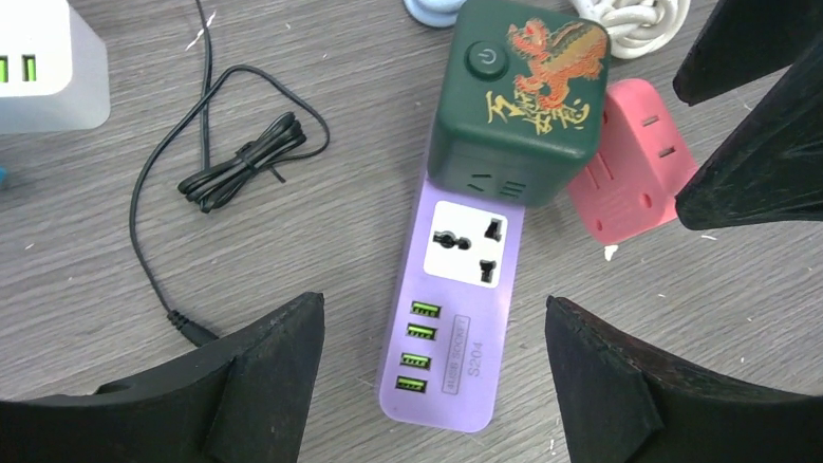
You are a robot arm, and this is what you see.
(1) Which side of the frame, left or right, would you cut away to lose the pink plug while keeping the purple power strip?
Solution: Right
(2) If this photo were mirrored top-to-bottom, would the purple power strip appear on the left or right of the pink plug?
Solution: Left
